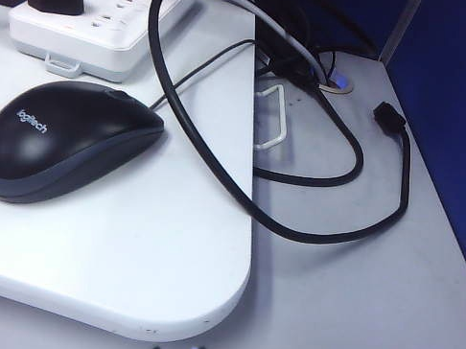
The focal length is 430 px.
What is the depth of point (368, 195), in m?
0.39
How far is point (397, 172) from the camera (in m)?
0.42
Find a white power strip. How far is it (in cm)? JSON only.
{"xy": [103, 11], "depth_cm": 33.2}
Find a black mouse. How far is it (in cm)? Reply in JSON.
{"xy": [64, 141], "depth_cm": 21.6}
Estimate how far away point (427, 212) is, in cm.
38.7
